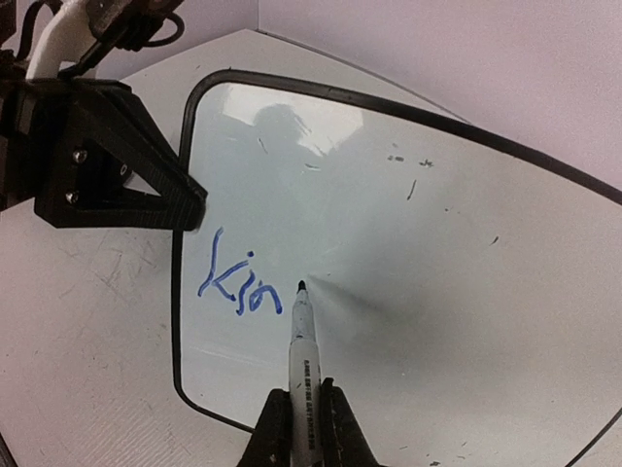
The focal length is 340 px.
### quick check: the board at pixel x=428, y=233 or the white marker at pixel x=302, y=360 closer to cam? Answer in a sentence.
It looks like the white marker is nearer.

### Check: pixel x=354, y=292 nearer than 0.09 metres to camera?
No

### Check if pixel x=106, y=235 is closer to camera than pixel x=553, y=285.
No

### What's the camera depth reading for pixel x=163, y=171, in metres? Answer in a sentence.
It's about 0.131 metres away.

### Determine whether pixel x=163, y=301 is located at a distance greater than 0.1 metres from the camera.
Yes

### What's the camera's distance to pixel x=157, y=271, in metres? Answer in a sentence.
It's roughly 0.290 metres from the lens.

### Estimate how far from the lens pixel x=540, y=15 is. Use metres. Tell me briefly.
Around 0.314 metres.

